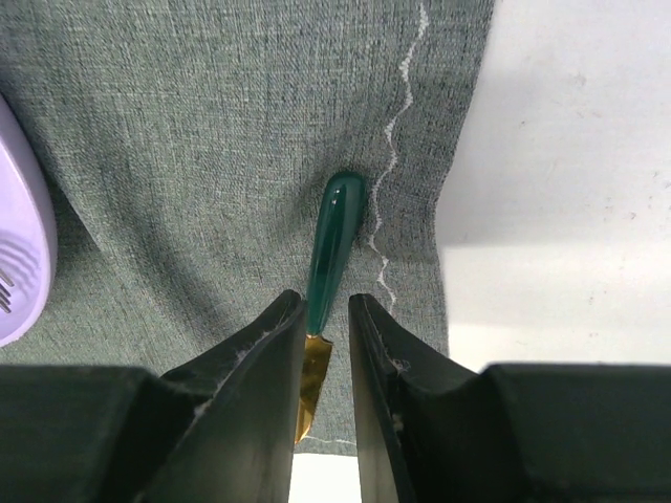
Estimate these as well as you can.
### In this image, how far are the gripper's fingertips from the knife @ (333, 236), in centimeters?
about 2.3 cm

